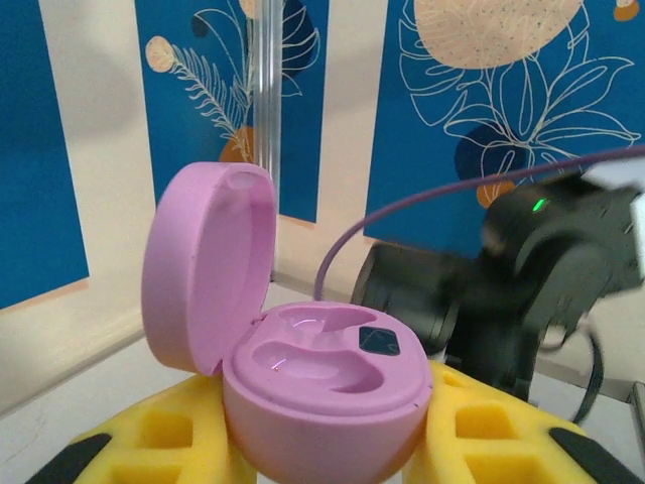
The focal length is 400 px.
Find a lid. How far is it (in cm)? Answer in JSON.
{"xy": [212, 241], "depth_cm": 8.3}
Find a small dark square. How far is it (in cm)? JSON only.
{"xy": [375, 340], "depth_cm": 8.3}
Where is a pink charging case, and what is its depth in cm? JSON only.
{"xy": [296, 424], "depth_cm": 5.8}
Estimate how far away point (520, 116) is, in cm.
60.3
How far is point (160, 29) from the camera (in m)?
0.59
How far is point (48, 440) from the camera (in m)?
0.47
